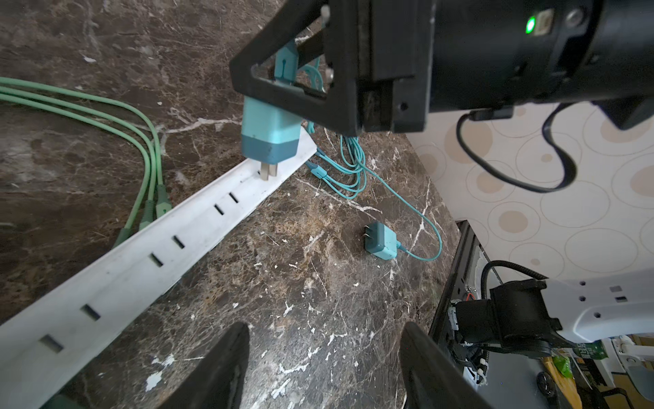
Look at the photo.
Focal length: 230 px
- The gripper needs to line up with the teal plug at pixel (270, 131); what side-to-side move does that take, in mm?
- 32 millimeters left
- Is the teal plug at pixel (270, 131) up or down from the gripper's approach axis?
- up
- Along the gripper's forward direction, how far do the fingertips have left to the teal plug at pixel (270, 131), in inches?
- 3 inches
